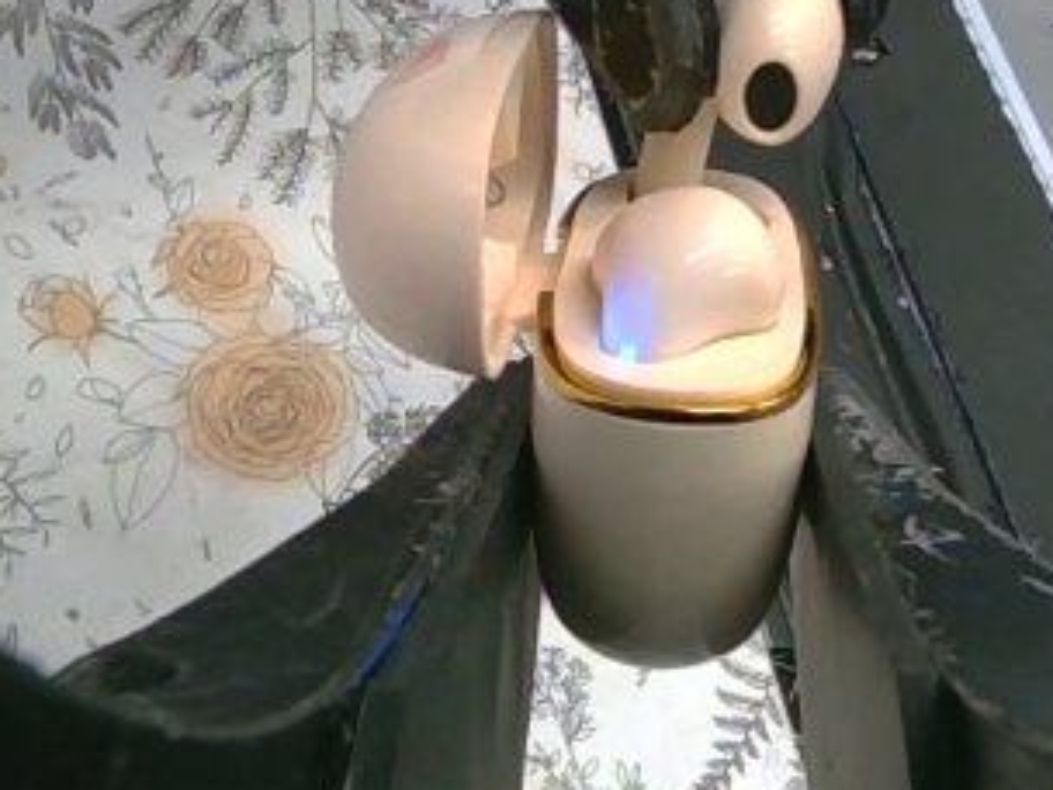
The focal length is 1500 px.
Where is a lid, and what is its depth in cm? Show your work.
Pixel: (448, 143)
Edges: (336, 172), (549, 199)
Size in the image = √((549 - 336)² + (199 - 172)²) = 215 px
Real size ≈ 1.7 cm
Distance from the camera = focal length · real size / size in the image = 1500 · 1.7 / 215 = 11.9 cm
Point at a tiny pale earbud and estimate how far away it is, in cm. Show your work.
Pixel: (684, 265)
Edges: (601, 288), (777, 253)
Size in the image = √((777 - 601)² + (288 - 253)²) = 179 px
Real size ≈ 1.4 cm
Distance from the camera = focal length · real size / size in the image = 1500 · 1.4 / 179 = 11.7 cm
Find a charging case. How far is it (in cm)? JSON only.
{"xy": [673, 441], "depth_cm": 10.9}
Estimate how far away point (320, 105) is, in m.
0.419
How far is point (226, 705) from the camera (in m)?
0.067
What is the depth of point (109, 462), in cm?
35.0
